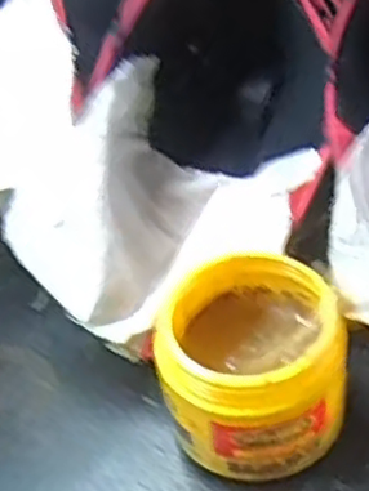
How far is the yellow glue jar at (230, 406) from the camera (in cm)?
45.2
